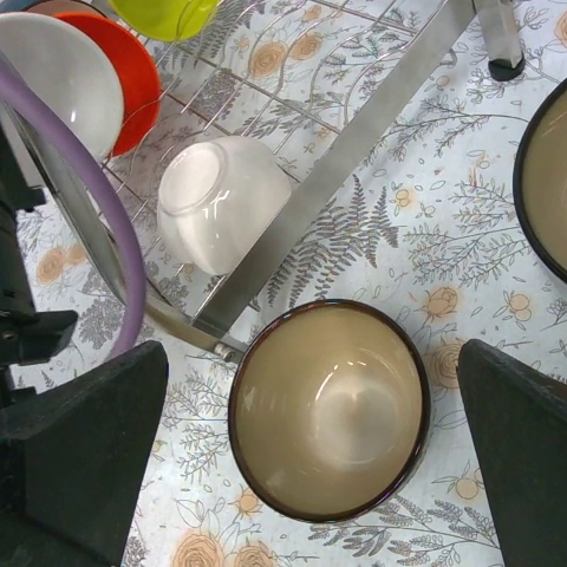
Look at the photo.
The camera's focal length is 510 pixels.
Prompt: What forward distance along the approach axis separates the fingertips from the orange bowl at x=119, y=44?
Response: The remaining forward travel before the fingers are even with the orange bowl at x=119, y=44 is 13.1in.

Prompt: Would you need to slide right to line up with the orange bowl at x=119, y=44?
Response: no

